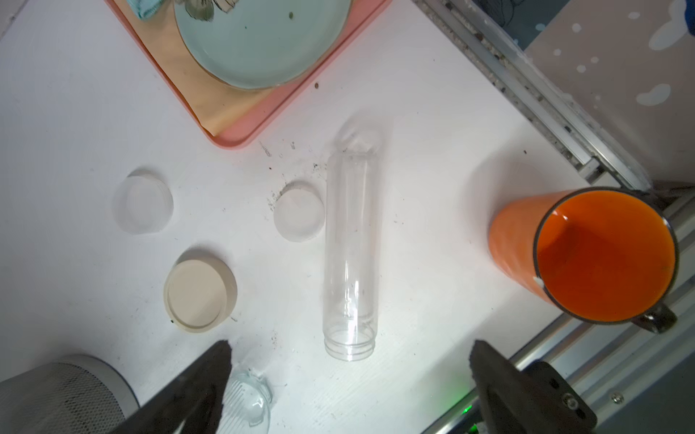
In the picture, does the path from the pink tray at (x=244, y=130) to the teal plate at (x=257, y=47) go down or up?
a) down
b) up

b

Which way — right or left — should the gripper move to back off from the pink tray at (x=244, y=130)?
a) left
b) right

b

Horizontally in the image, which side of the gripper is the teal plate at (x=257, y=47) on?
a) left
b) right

a

